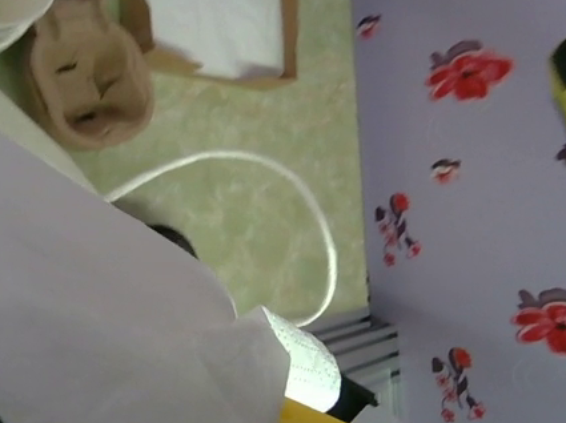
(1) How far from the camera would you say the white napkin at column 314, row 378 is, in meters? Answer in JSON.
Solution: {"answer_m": 0.113}
